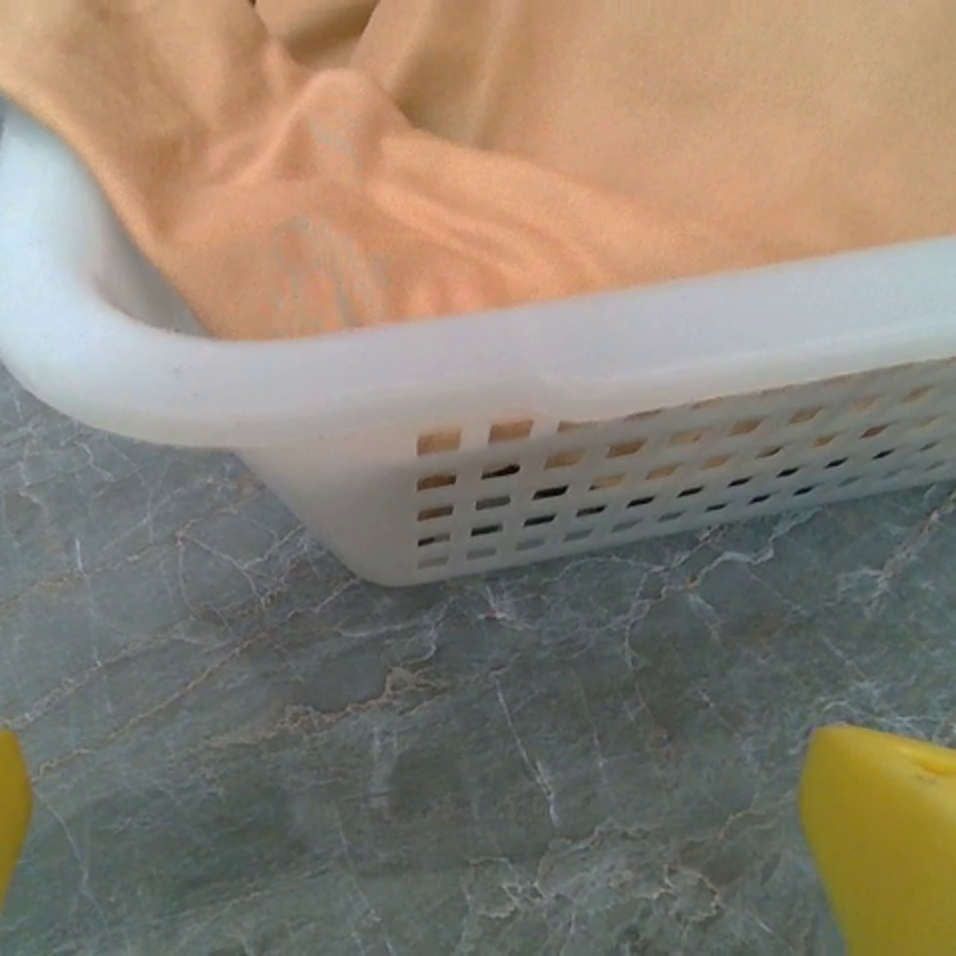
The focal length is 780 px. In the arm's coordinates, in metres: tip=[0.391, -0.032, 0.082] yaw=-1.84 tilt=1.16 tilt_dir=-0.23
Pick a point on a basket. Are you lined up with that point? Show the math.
Basket: at (710, 443)
Going straight down, the gripper lands at: (442, 891)
Gap right in the picture ≈ 0.051 m
Gap up in the picture ≈ 0.058 m
Picture right, in the arm's axes = (cos(yaw), sin(yaw)) = (cos(-1.84), sin(-1.84)) = (-0.266, -0.964)
Picture up, in the arm's axes = (-sin(yaw), cos(yaw)) = (0.964, -0.266)
Move = gap right * picture right + gap up * picture up = 0.051 * (-0.266, -0.964) + 0.058 * (0.964, -0.266) = (0.042, -0.065) m
Goal = tip + move = (0.391, -0.032) + (0.042, -0.065) = (0.433, -0.097) m
Distance to move = sqrt(0.042^2 + (-0.065)^2) = 0.077 m
Lined up (within 0.02 m)? 0.077 >= 0.02, so no
